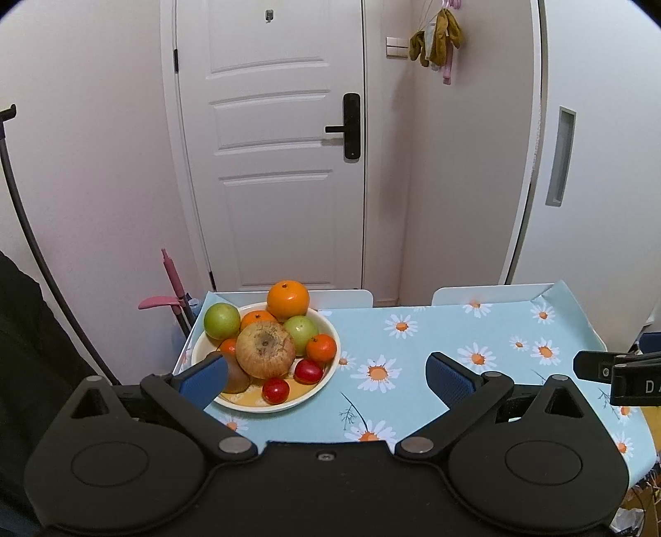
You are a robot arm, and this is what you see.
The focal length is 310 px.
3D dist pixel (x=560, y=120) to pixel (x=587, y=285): 439mm
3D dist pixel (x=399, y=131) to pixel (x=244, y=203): 722mm
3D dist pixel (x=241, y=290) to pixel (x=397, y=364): 1255mm
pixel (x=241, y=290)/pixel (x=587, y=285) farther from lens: pixel (x=241, y=290)
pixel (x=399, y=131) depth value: 1099mm
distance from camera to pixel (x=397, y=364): 408mm
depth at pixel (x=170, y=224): 1165mm
